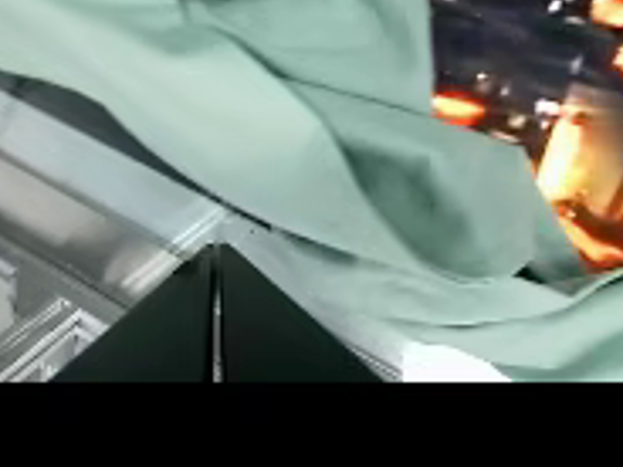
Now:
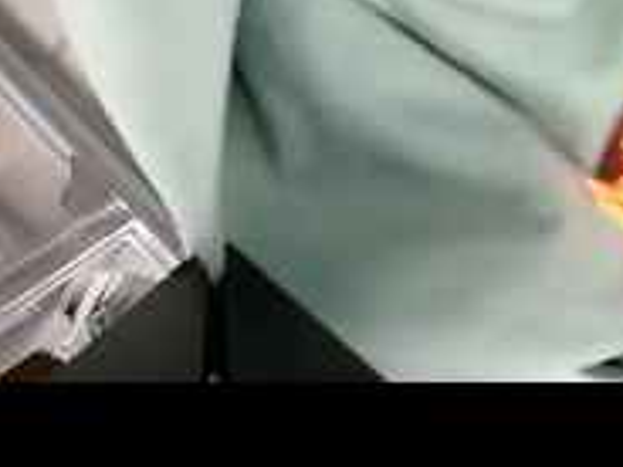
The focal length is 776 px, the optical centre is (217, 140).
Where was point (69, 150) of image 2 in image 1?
[12, 269]
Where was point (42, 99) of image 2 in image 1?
out of view
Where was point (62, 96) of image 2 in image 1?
out of view
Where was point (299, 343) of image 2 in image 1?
on the gripper
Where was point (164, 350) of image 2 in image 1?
on the gripper
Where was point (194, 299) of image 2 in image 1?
on the gripper
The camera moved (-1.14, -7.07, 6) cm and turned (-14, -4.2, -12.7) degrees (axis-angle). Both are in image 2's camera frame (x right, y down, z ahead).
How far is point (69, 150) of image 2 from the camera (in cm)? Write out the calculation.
Same point in image 1: (12, 269)
Lens distortion: small
With the camera's turn undone = (12, 269) rotated by (14, 4.2, 12.7) degrees = (70, 38)
Shift in y = 38 - 150 = -112 px
Pixels from centre = 38 - 140 = -102 px
Depth = (focal length · move down - pixels from centre · move ahead) / shift = (776 · (-7.07) - (-102) · 6) / (-112) = (-5486.32 - (-612)) / (-112) = -4874.32 / (-112) = 43.5 cm
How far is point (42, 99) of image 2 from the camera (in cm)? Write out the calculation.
Same point in image 1: out of view, so can't triangulate
Estimated depth ≈ 44.3 cm
